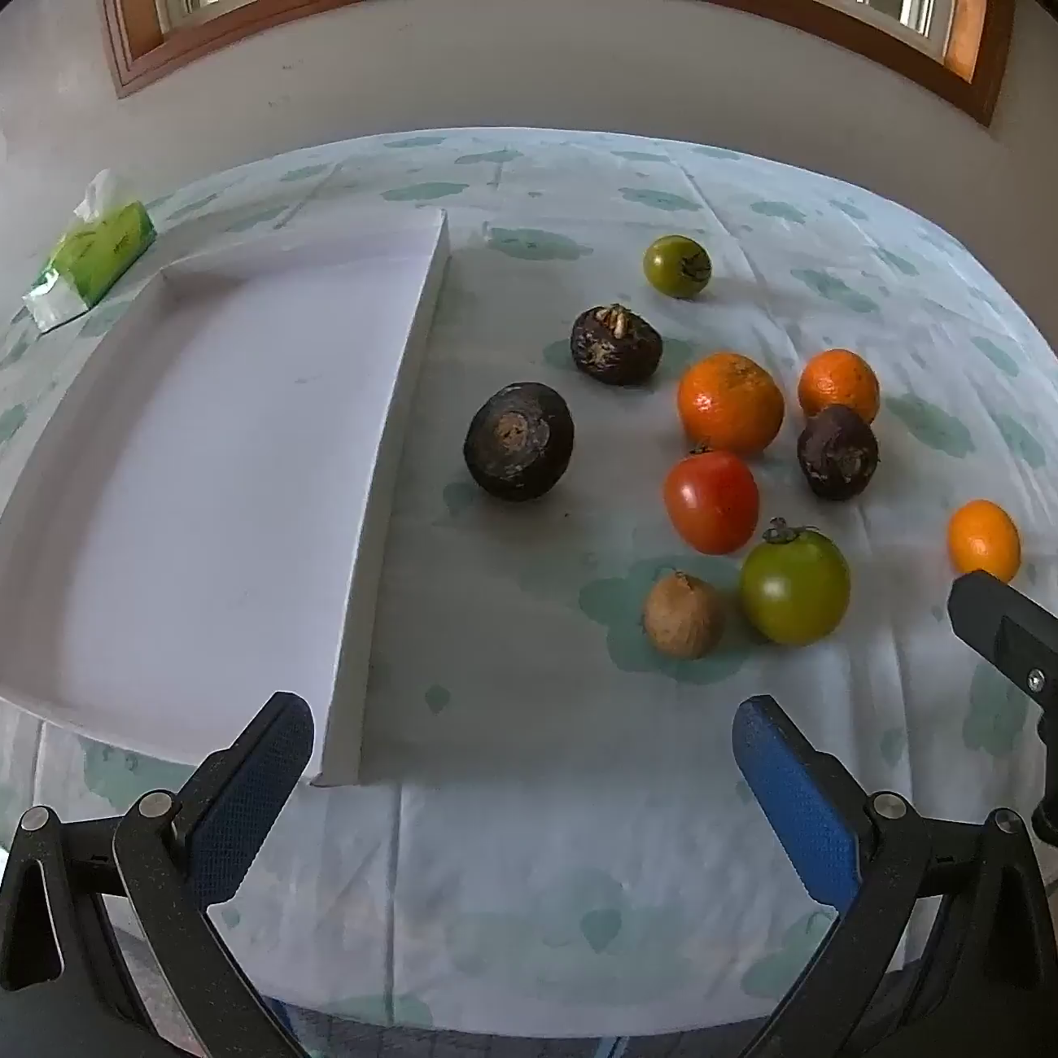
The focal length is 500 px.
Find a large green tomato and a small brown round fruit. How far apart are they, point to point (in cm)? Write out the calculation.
Large green tomato: at (797, 574), depth ≈ 12.8 cm
Small brown round fruit: at (684, 608), depth ≈ 13.4 cm
Difference in the image plane ≈ 3.5 cm
Depth difference = 13.4 - 12.8 = 0.6 cm
Total distance = sqrt(difference in the image plane^2 + depth difference^2) = sqrt(3.5^2 + 0.6^2) = 3.6 cm
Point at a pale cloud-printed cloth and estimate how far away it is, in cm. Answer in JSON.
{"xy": [553, 854], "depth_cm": 12.1}
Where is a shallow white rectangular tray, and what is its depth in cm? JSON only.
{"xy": [186, 548], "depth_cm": 16.5}
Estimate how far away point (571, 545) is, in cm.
16.7
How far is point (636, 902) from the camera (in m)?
0.113
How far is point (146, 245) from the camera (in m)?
0.330
